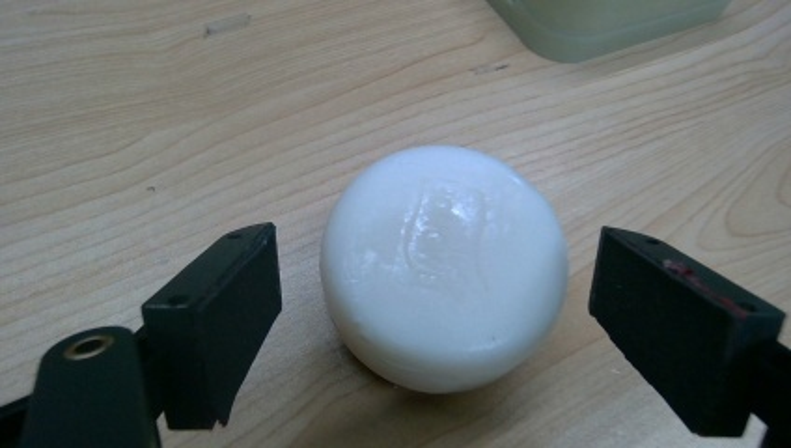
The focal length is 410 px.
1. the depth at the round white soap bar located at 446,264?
Estimated at 9.8 cm.
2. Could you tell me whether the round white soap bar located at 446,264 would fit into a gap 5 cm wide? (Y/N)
N.
